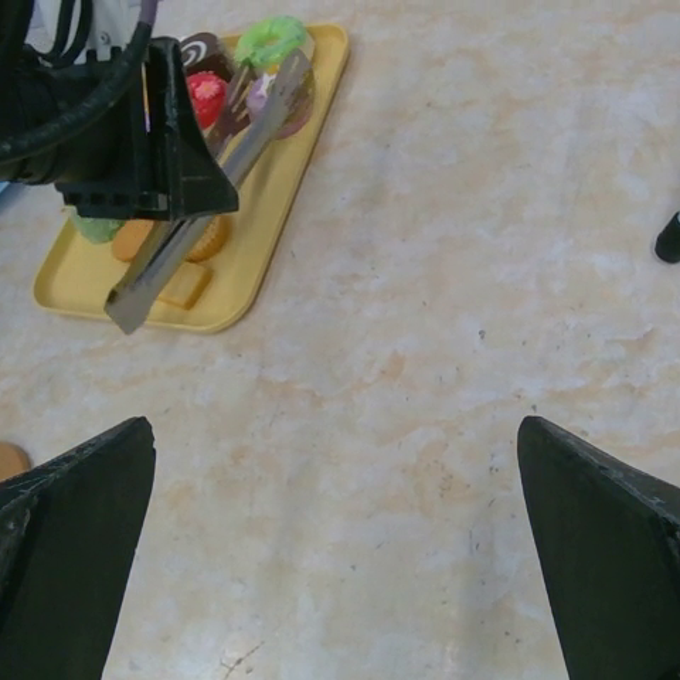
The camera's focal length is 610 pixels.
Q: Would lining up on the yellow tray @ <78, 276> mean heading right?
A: No.
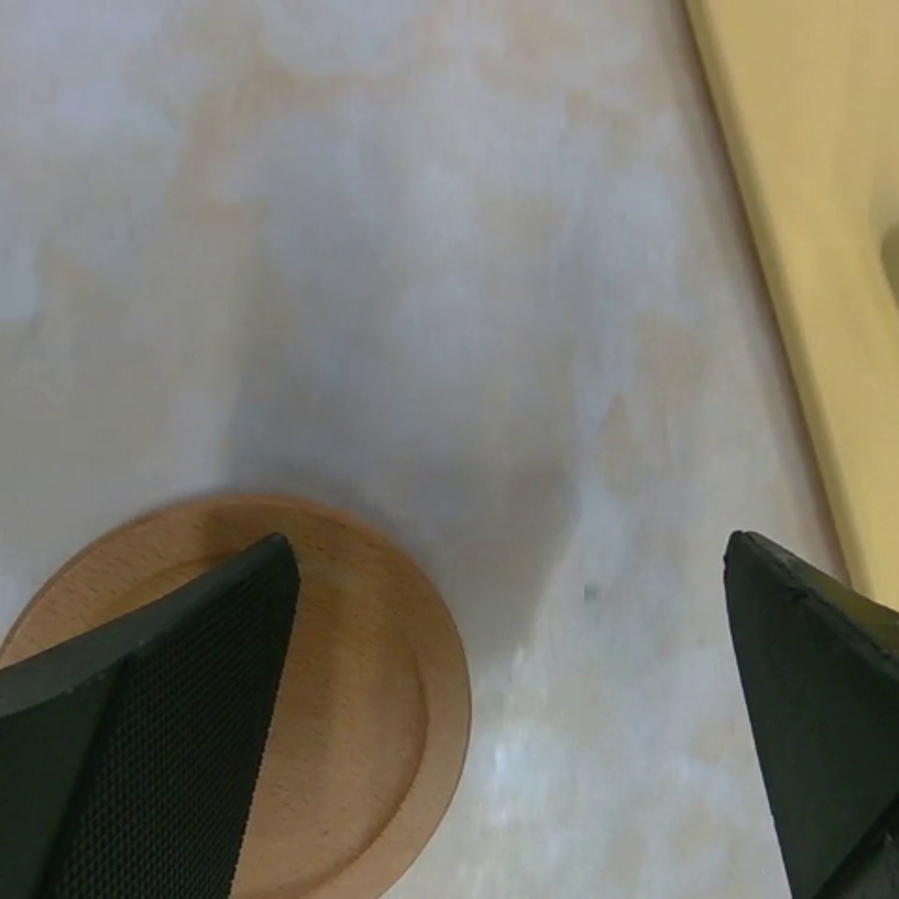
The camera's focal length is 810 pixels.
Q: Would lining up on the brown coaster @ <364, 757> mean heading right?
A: No.
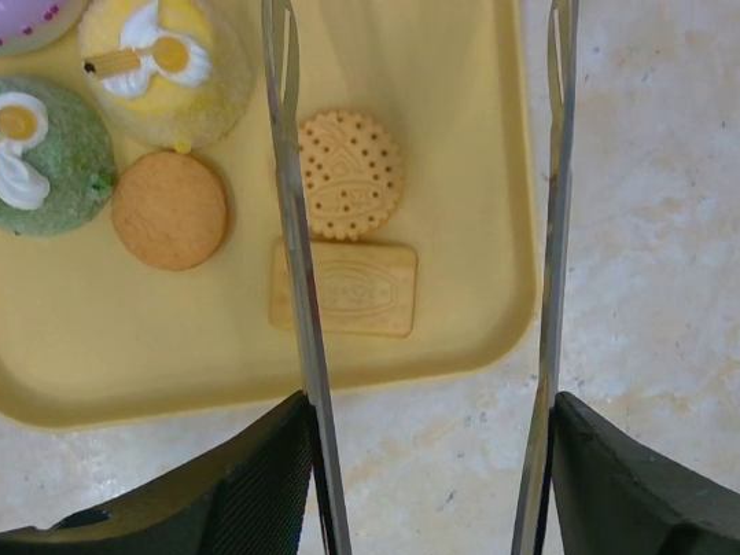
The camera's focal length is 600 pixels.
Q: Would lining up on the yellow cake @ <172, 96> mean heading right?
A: No.
